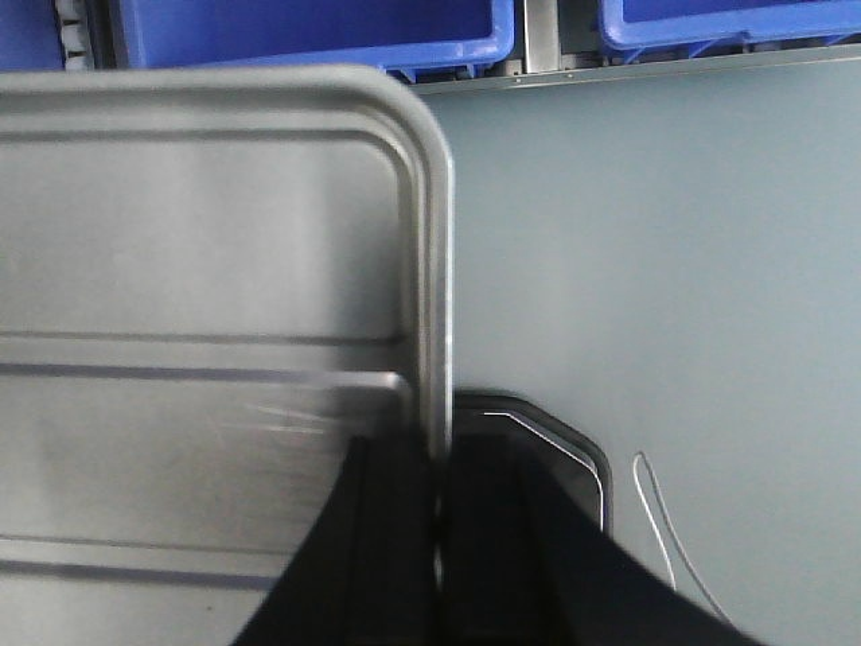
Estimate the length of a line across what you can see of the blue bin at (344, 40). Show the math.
Actual size ≈ 34.5 cm
Edge pixels: (124, 40), (513, 40)
Size in the image = 513 − 124 = 389 px
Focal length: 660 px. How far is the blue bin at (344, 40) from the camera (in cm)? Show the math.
Depth = focal length × actual size ÷ size in the image = 660 × 34.5 ÷ 389 = 58.5 cm
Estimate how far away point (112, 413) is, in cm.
12.5
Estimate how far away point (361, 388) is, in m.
0.120
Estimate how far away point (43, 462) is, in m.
0.129
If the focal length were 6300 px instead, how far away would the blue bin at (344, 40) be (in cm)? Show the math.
Depth = focal length × actual size ÷ size in the image = 6300 × 34.5 ÷ 389 = 558.7 cm
